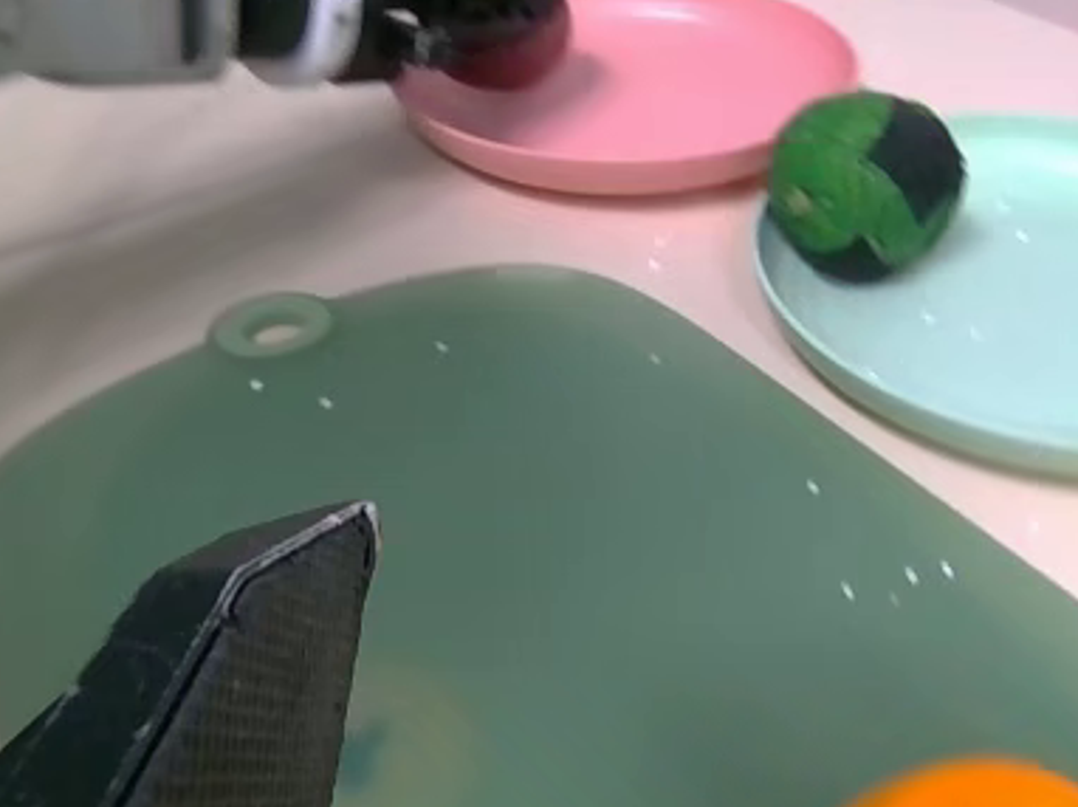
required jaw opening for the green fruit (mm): 62
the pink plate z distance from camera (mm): 483
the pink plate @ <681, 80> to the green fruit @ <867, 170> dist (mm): 168
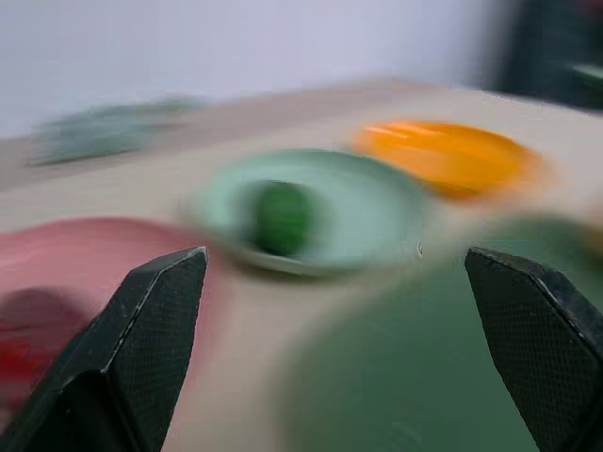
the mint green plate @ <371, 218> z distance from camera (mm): 314
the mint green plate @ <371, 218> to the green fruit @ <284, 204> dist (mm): 102
